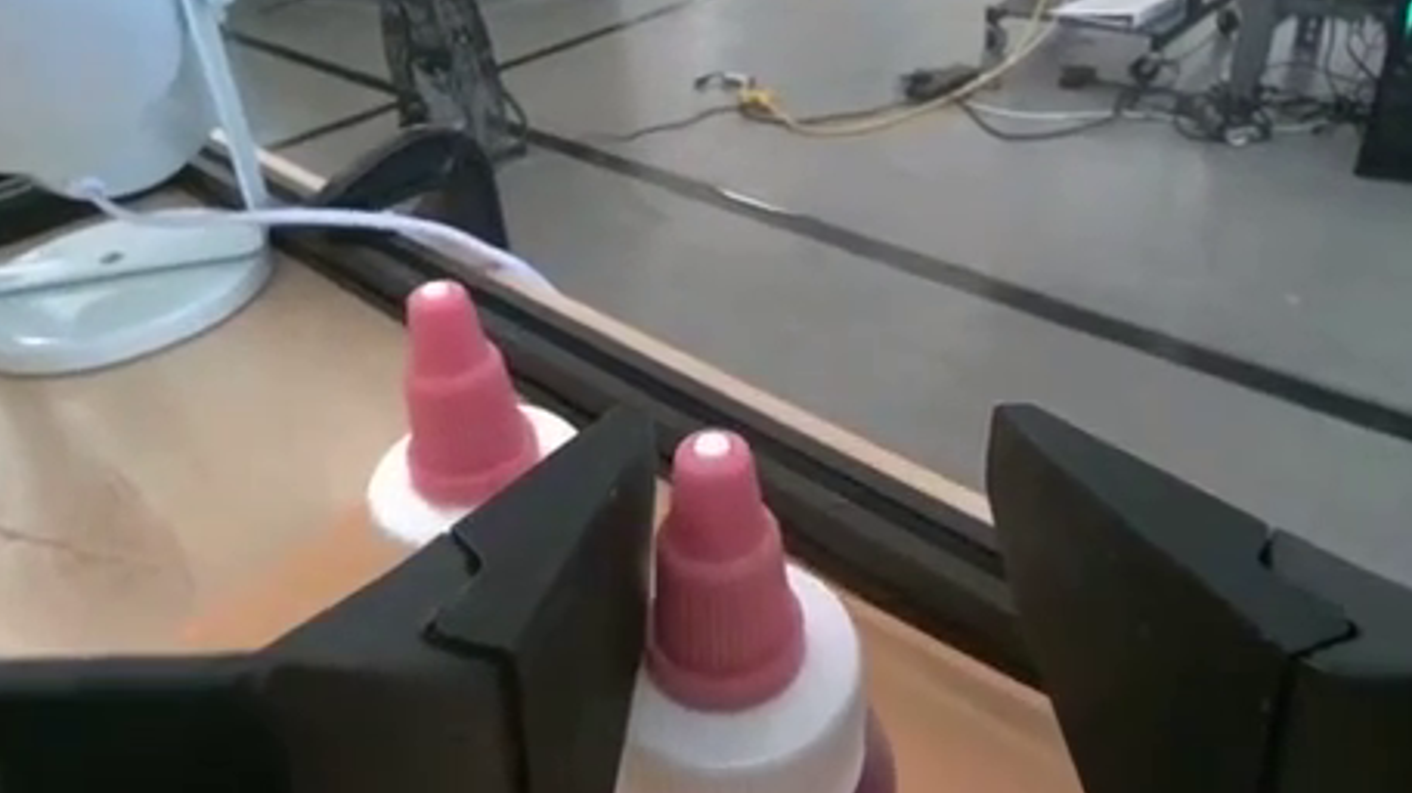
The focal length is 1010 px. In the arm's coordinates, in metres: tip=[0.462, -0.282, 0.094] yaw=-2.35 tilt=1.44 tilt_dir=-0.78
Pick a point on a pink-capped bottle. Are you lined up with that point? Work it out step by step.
Pink-capped bottle: at (732, 633)
Spot straight below the gripper: below the picture
Gap right in the picture ≈ -0.010 m
Gap up in the picture ≈ -0.021 m (measured parallel to the ground, though from here the point appears above the landing spot)
Picture right, in the arm's axes = (cos(yaw), sin(yaw)) = (cos(-2.35), sin(-2.35)) = (-0.703, -0.711)
Picture up, in the arm's axes = (-sin(yaw), cos(yaw)) = (0.711, -0.703)
Move = gap right × picture right + gap up × picture up = -0.010 × (-0.703, -0.711) + (-0.021) × (0.711, -0.703) = (-0.008, 0.022) m
Goal = tip + move = (0.462, -0.282) + (-0.008, 0.022) = (0.454, -0.260) m
Distance to move = √((-0.008)² + 0.022²) = 0.023 m
Lined up (within 0.02 m)? 0.023 ≥ 0.02, so no
